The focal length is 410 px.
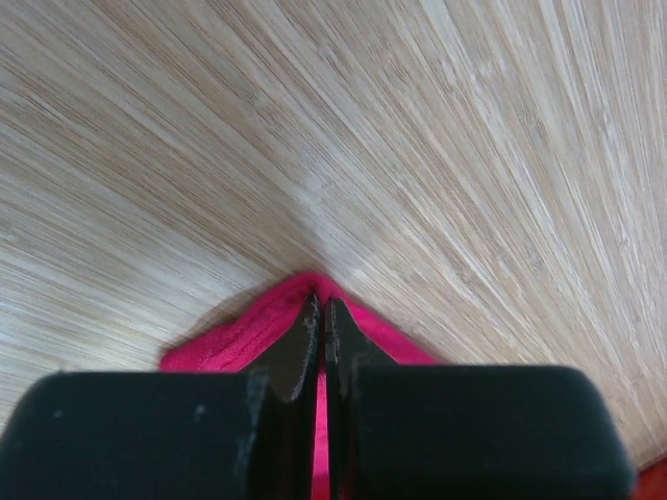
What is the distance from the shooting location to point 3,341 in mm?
124

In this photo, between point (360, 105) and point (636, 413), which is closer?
point (360, 105)

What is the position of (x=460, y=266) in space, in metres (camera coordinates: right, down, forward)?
(0.053, 0.006, 0.172)

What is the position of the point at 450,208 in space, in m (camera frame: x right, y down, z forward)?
(0.043, -0.016, 0.150)

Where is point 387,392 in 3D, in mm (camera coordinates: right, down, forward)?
(4, 11, 33)

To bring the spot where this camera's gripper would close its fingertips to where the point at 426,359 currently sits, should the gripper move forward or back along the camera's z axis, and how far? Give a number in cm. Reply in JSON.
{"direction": "forward", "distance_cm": 5.4}

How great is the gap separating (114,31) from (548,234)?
6.80 inches

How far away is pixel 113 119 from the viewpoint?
0.097m

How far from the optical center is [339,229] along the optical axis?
14.0 centimetres

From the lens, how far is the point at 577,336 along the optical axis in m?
0.248

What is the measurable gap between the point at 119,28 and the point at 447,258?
132 mm

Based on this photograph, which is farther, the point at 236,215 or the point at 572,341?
the point at 572,341

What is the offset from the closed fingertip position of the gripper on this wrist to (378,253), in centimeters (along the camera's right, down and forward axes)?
(2.0, -1.8, 0.3)

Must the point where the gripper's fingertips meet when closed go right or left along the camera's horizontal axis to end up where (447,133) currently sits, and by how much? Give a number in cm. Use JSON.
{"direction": "right", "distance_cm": 3.9}

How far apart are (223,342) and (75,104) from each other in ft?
0.289

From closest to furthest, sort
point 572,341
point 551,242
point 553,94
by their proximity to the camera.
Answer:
point 553,94
point 551,242
point 572,341

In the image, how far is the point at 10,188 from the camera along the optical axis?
0.326ft

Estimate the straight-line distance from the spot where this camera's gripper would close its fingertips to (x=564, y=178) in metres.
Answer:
0.105

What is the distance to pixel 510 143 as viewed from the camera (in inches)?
5.53

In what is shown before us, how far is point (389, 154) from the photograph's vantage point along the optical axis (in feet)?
0.420

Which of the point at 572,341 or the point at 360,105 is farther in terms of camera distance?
the point at 572,341

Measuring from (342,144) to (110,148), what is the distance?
2.42 inches

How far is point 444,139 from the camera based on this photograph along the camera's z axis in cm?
13.1

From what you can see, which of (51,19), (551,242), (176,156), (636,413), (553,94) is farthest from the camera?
(636,413)

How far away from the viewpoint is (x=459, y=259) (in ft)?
0.554

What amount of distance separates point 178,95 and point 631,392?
16.35 inches

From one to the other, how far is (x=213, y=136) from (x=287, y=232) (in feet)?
0.128
